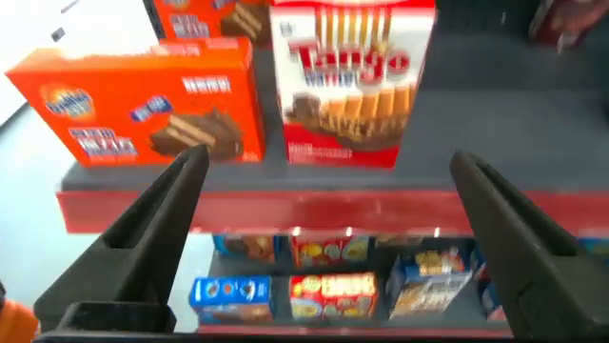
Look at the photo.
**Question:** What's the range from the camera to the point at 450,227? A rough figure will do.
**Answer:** 0.28 metres.

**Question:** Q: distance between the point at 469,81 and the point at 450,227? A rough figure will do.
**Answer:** 0.20 metres.

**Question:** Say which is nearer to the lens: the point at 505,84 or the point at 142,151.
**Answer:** The point at 142,151.

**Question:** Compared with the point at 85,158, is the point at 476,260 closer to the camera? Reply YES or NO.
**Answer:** NO.

